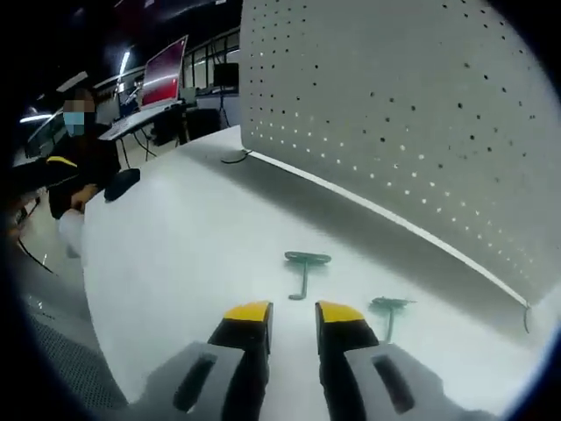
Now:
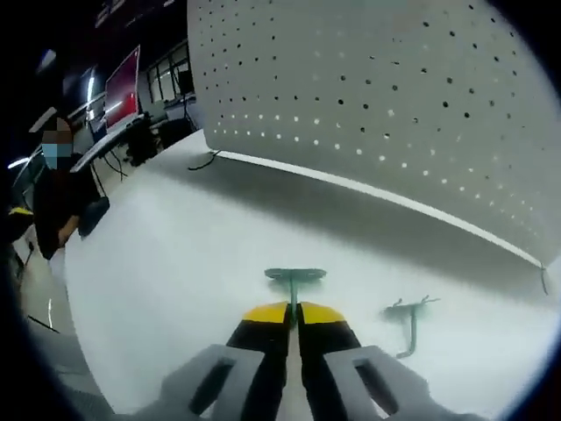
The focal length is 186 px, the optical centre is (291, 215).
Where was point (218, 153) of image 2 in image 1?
[250, 152]
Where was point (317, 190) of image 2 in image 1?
[332, 201]
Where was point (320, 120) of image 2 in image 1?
[344, 144]
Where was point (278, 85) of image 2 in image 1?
[315, 107]
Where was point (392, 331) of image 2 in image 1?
[373, 320]
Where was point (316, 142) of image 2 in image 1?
[338, 161]
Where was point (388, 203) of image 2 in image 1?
[389, 222]
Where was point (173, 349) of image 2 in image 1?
[191, 306]
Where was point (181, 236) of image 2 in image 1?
[213, 217]
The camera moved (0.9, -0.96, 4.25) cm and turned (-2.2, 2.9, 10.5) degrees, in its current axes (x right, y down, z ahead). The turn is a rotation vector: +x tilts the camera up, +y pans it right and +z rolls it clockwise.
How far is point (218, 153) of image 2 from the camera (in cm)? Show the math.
In image 1: (250, 152)
Lens distortion: too large to triangulate
Depth by eye ~ 31.9 cm
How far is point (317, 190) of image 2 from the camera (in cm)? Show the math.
In image 1: (332, 201)
Lens distortion: small
Corrected for the turn = (332, 201) rotated by (2.2, -2.9, -10.5) degrees = (319, 188)
Parallax in x = 319 - 317 = 2 px, too small to triangulate
Depth by eye ~ 21.8 cm
